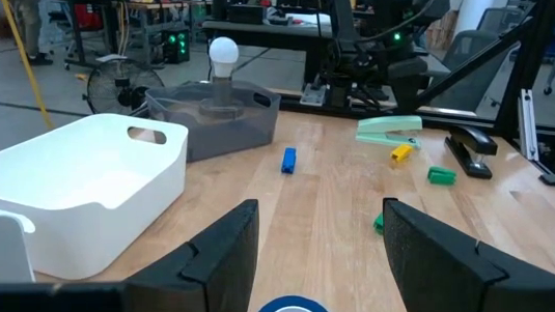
distance camera the surface at x=103, y=167
[A] 45 centimetres
[B] 69 centimetres
[C] 29 centimetres
[D] 106 centimetres
=> [A] 45 centimetres
Tell me how far it is between the surface at x=12, y=256 and the surface at x=462, y=93.
[A] 414 centimetres
[B] 228 centimetres
[C] 126 centimetres
[D] 750 centimetres
=> [C] 126 centimetres
the depth at the surface at x=342, y=273?
[A] 112 centimetres
[B] 32 centimetres
[C] 60 centimetres
=> [B] 32 centimetres
Where along the depth axis is the surface at x=462, y=93, counting from the camera?
[A] 114 centimetres
[B] 68 centimetres
[C] 325 centimetres
[D] 193 centimetres
=> [A] 114 centimetres
For my depth test, please say which of the surface at x=50, y=95 and the surface at x=107, y=215 is the farther object.
[A] the surface at x=50, y=95
[B] the surface at x=107, y=215
=> [A] the surface at x=50, y=95
Find which of the surface at x=12, y=256 and the surface at x=231, y=0 lies farther from the camera.
[A] the surface at x=12, y=256
[B] the surface at x=231, y=0
=> [B] the surface at x=231, y=0
